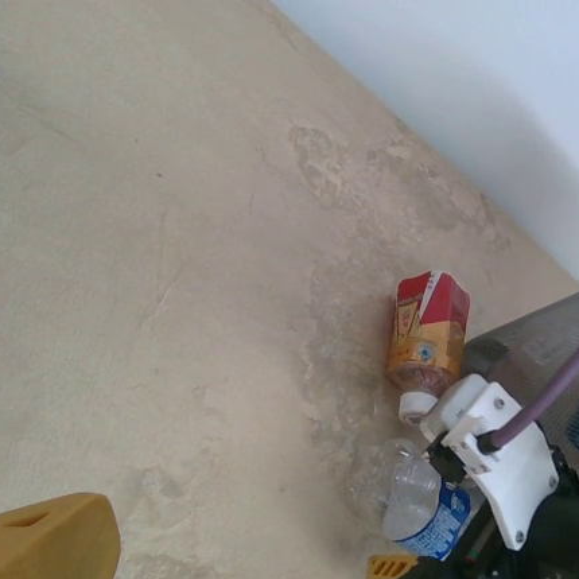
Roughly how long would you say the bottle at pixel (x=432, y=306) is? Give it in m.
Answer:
approximately 0.130 m
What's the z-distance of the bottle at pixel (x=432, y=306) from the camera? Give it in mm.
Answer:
approximately 431 mm
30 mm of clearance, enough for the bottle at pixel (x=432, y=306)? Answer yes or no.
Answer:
no
